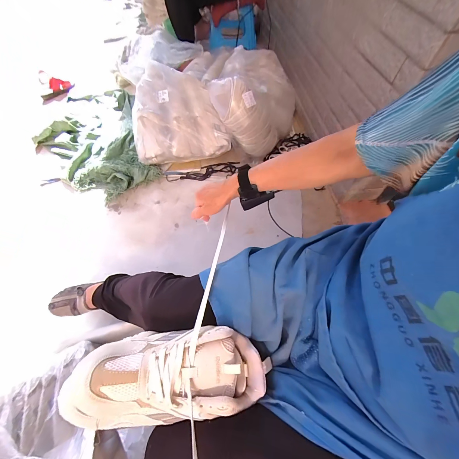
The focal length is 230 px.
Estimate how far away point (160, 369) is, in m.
0.265
